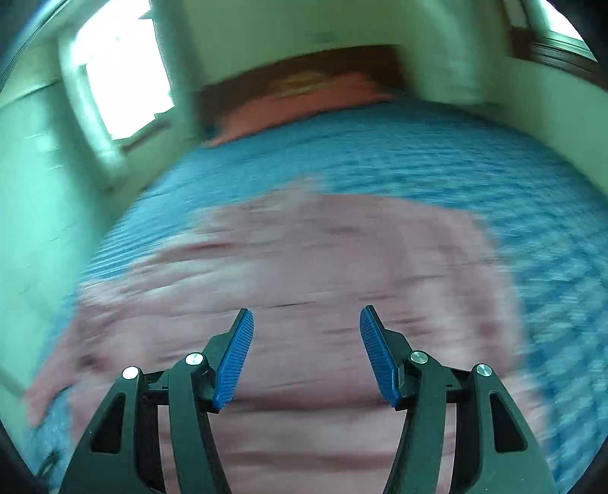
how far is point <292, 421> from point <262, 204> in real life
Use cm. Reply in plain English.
Around 31.0 cm.
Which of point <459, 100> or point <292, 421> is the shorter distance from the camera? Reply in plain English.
point <292, 421>
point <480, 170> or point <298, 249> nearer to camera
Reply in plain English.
The nearer one is point <298, 249>.
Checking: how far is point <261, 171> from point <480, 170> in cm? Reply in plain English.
Close to 49.4 cm.
